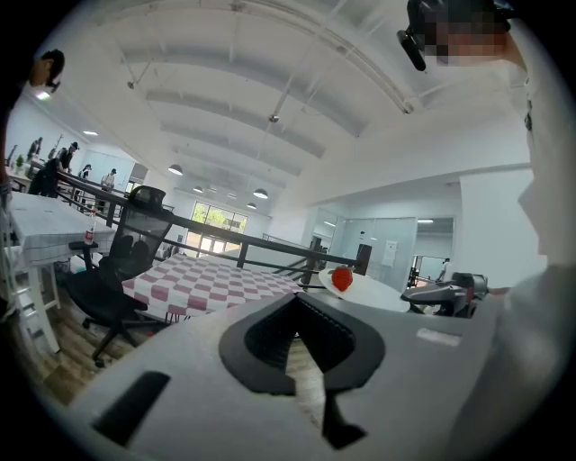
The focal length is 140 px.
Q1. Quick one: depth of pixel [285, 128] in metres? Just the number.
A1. 3.33

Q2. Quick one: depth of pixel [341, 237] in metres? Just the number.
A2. 5.36

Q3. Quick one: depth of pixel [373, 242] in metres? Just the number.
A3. 4.10

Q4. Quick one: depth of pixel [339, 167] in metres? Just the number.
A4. 3.16

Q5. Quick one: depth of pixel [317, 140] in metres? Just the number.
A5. 3.58

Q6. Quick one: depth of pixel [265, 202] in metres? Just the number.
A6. 6.84

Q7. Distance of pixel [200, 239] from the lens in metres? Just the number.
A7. 6.26

